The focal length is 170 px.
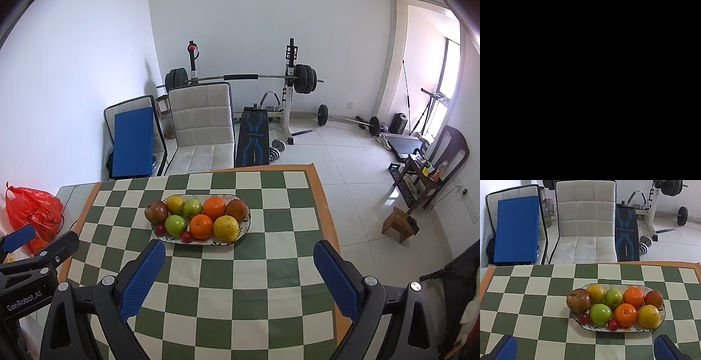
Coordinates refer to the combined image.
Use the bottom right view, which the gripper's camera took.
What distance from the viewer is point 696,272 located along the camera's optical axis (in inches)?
23.93

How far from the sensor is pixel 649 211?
2056 mm

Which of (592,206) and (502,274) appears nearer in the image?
(502,274)

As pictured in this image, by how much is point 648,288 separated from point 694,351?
250 millimetres

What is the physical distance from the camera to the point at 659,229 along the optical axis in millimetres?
2132

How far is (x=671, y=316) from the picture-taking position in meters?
0.484

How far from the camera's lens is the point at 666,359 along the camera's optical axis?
0.085 m

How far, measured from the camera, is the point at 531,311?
0.498 m

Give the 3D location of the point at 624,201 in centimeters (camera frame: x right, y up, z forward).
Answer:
(45.2, 91.7, 214.7)

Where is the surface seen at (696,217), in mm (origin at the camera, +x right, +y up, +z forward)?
(1698, 880, 2296)

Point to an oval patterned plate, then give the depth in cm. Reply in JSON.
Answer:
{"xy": [662, 317], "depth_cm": 45.6}

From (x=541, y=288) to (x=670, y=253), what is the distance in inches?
65.16

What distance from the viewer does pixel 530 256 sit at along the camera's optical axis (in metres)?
1.037

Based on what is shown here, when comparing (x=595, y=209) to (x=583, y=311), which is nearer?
(x=583, y=311)

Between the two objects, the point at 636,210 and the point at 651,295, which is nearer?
the point at 651,295

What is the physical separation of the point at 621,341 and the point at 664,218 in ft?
7.832

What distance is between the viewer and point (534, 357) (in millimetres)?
399

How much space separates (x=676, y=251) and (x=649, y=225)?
0.514m

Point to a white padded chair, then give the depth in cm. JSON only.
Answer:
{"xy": [586, 221], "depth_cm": 118.0}
